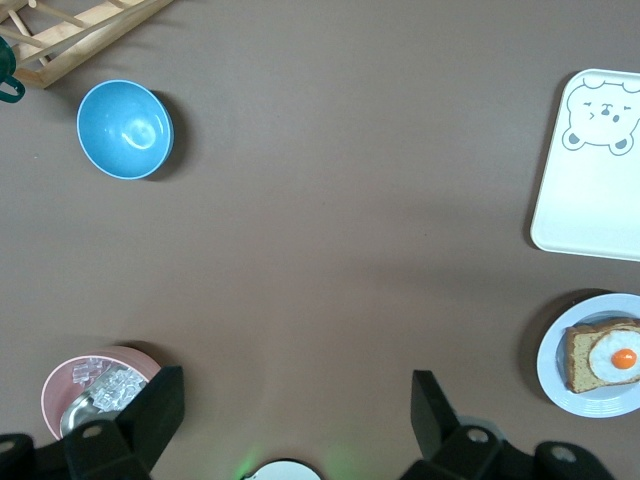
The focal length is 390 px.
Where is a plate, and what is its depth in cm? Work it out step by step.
Location: (587, 207)
Opposite edges: (585, 70), (585, 254)
Apparent size = 254 - 70 = 184 px
True size ≈ 27.2 cm
Depth = focal length * true size / apparent size = 390 * 27.2 / 184 = 57.7 cm
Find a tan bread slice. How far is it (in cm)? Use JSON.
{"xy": [583, 337], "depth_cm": 58.9}
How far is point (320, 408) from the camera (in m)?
0.691
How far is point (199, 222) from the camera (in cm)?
62.2
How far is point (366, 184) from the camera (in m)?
0.599
